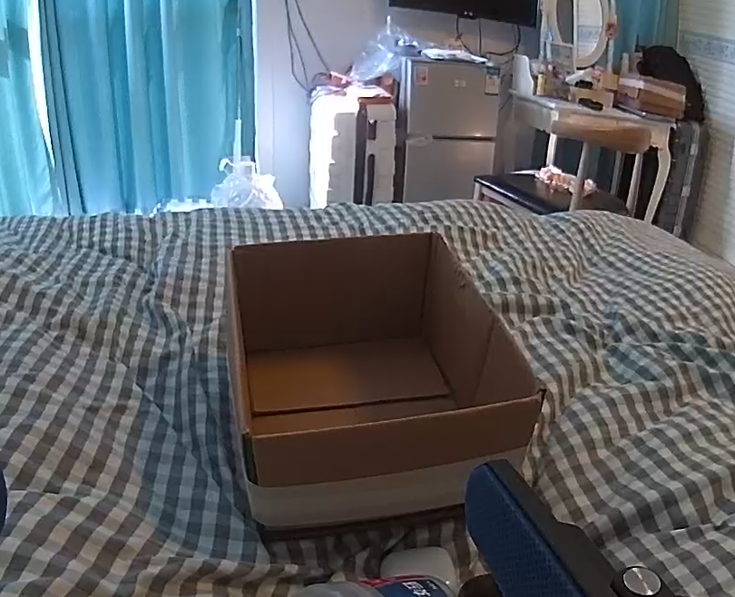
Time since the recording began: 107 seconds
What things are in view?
An open cardboard box on a bed, with curtains, a fridge, a chair, a table with a mirror and some plastic bags behind it.
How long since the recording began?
It has been 107 seconds since the recording began.
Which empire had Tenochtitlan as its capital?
Tenochtitlan was the capital of the Aztec Empire.
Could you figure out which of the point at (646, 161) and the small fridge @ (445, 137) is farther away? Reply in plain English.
Of the point at (646, 161) and the small fridge @ (445, 137), the camera is farther from the point at (646, 161).
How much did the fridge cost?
Can't tell from the photo.
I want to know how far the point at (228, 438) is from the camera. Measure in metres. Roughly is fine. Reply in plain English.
By my estimate, the point at (228, 438) is 0.4 m from the camera.
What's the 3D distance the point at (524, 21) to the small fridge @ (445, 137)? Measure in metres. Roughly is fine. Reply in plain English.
A string stretched from the point at (524, 21) to the small fridge @ (445, 137) would measure 0.8 m.
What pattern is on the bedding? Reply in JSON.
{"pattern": "checked"}
